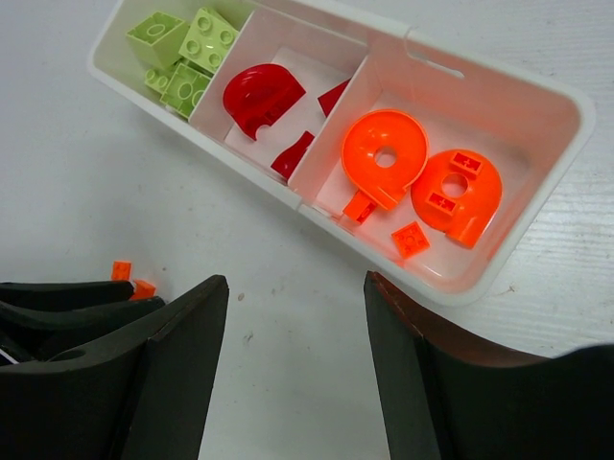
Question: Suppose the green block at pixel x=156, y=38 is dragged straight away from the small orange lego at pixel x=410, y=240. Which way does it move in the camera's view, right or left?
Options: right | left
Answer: left

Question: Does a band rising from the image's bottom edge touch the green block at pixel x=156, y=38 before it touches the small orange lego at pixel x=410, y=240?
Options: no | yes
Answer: no

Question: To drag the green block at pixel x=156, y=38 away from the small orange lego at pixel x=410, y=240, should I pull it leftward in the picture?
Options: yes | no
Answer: yes

